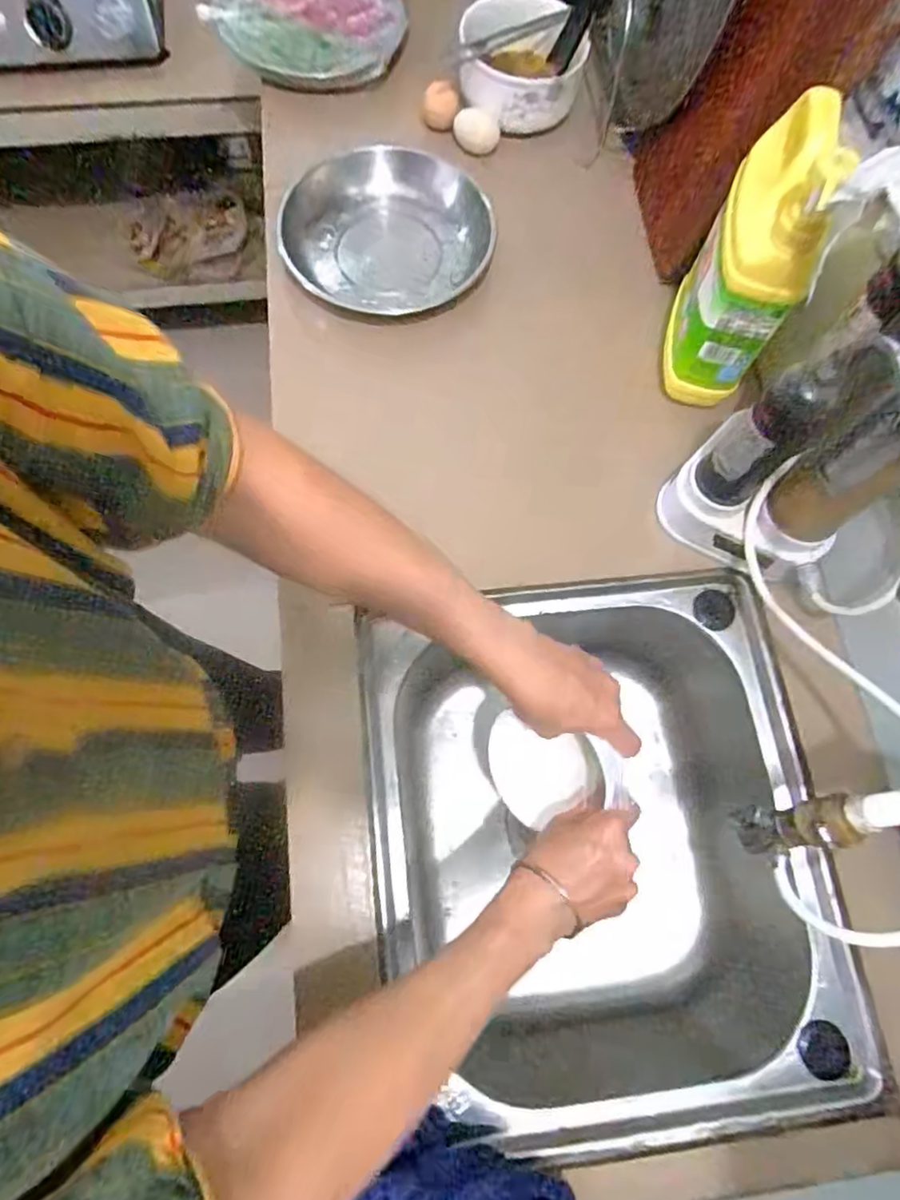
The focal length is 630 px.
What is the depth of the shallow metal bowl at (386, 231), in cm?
69.0
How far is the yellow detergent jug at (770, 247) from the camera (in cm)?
53.2
